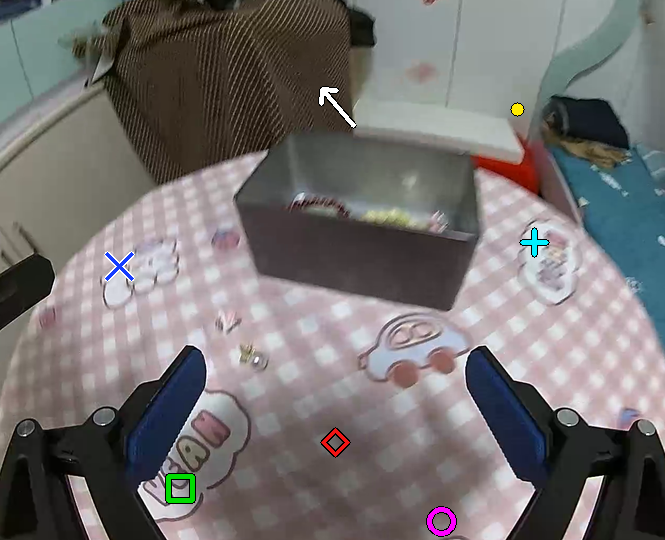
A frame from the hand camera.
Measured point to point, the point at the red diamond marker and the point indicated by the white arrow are 32 inches apart.
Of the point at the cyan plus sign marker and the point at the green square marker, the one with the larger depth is the point at the cyan plus sign marker.
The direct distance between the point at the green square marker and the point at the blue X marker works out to 8 inches.
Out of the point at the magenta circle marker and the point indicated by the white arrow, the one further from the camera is the point indicated by the white arrow.
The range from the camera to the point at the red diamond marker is 6 inches.
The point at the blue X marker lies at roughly 10 inches from the camera.
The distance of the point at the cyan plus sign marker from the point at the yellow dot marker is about 46 inches.
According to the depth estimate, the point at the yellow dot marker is 41 inches from the camera.
